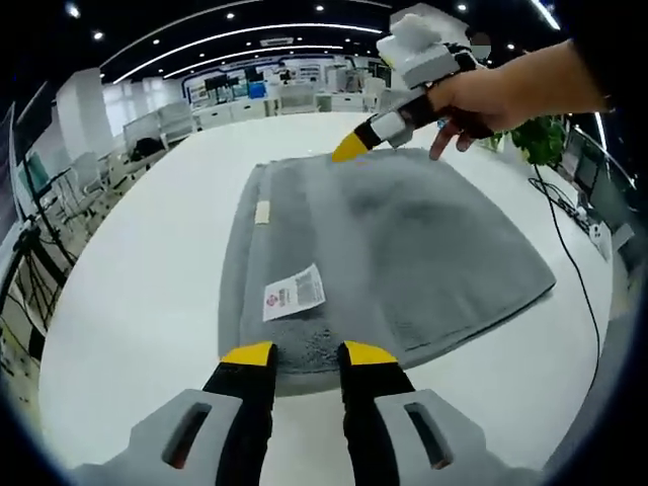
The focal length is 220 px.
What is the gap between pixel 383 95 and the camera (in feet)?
7.071

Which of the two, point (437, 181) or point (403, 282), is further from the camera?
point (437, 181)

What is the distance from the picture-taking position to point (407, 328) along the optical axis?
0.456ft

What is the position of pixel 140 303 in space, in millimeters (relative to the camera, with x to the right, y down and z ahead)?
(-172, 53, 149)

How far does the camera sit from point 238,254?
196 millimetres

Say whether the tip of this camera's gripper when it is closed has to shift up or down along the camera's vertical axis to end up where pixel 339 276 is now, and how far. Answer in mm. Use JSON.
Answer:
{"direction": "up", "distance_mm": 27}

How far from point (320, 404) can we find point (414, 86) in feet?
0.876

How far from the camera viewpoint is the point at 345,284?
0.560ft

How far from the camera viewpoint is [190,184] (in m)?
0.323

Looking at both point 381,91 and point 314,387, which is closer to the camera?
point 314,387

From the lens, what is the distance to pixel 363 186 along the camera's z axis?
288 millimetres

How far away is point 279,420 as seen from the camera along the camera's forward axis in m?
0.095

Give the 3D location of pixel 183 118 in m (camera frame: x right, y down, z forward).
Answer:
(-1.554, -1.488, 1.787)

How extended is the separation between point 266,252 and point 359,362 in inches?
5.41

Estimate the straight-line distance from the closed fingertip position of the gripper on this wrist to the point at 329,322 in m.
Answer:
0.024

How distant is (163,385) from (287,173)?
0.316m

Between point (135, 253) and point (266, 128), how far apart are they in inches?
23.03

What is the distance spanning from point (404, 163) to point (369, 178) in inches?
4.64

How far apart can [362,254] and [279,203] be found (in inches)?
4.98

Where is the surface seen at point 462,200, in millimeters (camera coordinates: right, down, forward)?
(220, -72, 270)

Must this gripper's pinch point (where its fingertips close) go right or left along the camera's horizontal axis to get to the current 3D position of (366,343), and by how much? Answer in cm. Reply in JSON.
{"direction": "right", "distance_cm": 3.5}

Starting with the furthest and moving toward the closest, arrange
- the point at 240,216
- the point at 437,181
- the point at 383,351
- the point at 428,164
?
the point at 428,164 → the point at 437,181 → the point at 240,216 → the point at 383,351

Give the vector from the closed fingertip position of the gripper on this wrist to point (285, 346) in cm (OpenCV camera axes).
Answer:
(-1.9, 1.4, 0.5)

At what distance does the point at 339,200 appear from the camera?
26.1cm

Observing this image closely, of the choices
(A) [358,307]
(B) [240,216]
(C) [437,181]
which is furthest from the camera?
(C) [437,181]

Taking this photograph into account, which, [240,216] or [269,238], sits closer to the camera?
[269,238]

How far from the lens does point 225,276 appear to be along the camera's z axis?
6.92 inches
